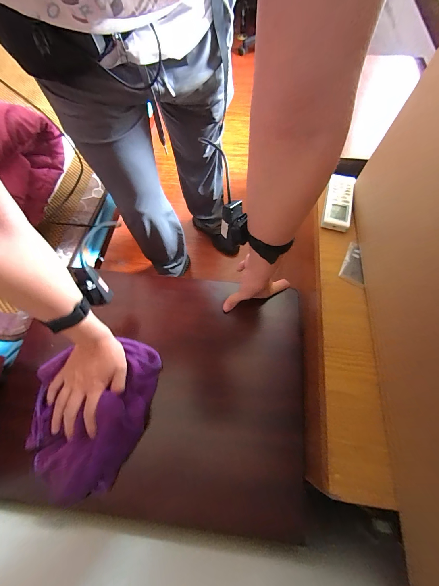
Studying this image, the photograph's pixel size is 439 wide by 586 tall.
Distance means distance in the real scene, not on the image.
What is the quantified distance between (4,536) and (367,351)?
0.57 m

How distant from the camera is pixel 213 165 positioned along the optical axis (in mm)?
783

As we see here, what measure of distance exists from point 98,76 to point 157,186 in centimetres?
24.7

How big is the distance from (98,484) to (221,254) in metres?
0.87

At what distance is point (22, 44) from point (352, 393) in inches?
26.92

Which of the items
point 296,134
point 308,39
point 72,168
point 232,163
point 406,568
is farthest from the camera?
point 232,163

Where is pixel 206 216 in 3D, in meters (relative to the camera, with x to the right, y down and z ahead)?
(-0.053, -0.303, 1.008)

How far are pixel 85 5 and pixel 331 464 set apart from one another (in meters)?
0.52

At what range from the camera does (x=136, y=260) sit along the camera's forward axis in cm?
112.2

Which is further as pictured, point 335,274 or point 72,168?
point 72,168

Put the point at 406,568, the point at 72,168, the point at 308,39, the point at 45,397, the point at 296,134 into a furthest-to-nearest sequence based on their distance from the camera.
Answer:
the point at 72,168 > the point at 45,397 > the point at 406,568 > the point at 296,134 > the point at 308,39

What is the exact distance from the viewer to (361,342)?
385mm

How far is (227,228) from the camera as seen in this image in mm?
390

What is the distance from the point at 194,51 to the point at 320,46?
14.52 inches

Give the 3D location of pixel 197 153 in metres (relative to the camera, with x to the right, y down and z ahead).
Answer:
(-0.064, -0.402, 0.730)

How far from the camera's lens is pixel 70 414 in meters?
0.42

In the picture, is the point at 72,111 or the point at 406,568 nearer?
the point at 406,568

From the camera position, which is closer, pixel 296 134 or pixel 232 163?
pixel 296 134

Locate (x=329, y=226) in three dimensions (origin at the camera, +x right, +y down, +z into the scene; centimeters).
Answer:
(19.7, -12.1, 46.7)

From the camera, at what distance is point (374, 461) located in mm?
340

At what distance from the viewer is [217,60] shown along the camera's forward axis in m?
0.46

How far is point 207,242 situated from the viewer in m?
1.17

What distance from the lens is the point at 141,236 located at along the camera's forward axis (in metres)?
0.77
